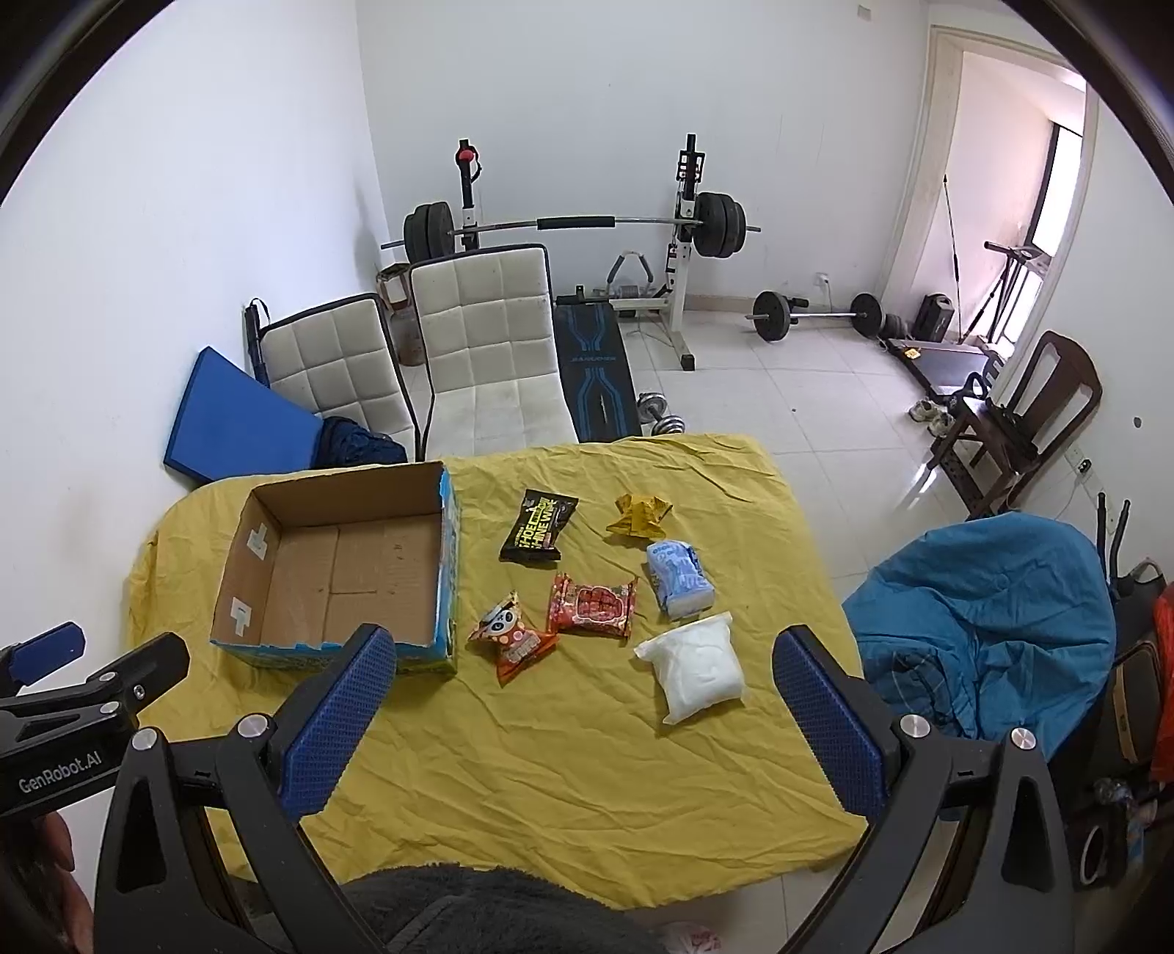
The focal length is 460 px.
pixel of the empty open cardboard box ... x=345, y=573
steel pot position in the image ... No steel pot in view.
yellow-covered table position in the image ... x=588, y=749
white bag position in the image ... x=694, y=665
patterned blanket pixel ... Can't see any patterned blanket.
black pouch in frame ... Yes.
